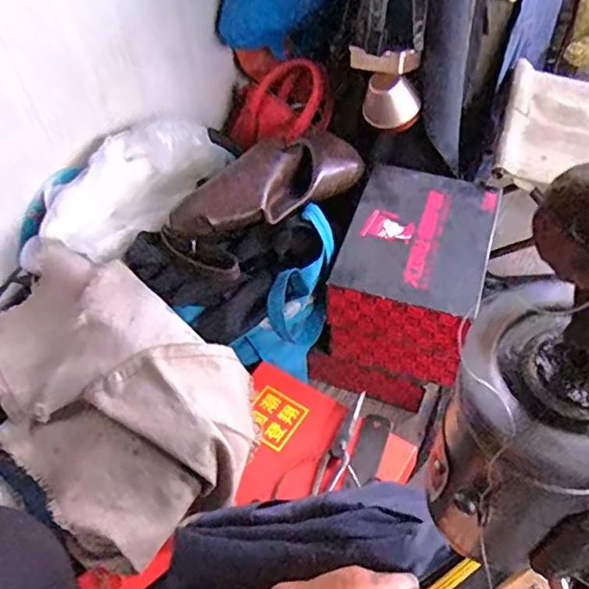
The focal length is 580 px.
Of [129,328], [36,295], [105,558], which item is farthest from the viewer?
[36,295]

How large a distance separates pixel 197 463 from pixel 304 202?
0.296 meters

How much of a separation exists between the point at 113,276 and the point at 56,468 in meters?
0.197

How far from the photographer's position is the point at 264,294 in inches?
24.94

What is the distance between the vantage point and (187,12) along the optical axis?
758 mm

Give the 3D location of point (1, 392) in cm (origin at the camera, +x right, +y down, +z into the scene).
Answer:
(-29.7, 10.1, 60.1)

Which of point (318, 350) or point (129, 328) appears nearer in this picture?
point (129, 328)

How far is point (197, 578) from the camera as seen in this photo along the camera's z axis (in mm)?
329

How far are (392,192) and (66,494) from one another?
1.521ft

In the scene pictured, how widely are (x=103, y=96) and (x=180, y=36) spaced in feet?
0.418

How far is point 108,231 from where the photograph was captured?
67.3 cm

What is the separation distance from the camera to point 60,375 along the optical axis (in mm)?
593

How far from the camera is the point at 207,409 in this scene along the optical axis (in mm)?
585

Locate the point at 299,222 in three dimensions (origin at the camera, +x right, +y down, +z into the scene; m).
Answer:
(0.007, -0.076, 0.634)

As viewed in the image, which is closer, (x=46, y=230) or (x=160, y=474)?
(x=160, y=474)

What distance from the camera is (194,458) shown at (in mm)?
538

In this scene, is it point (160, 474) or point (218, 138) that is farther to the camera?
point (218, 138)

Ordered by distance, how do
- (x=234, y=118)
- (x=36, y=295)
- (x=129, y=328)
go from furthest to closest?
(x=234, y=118), (x=36, y=295), (x=129, y=328)

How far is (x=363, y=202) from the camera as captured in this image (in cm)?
67.3

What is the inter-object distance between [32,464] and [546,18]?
0.823 m

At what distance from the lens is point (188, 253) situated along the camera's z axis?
654 mm

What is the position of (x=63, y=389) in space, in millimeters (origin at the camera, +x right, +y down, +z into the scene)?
(-230, 96, 591)

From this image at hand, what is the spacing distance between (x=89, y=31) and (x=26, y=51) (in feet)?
0.227
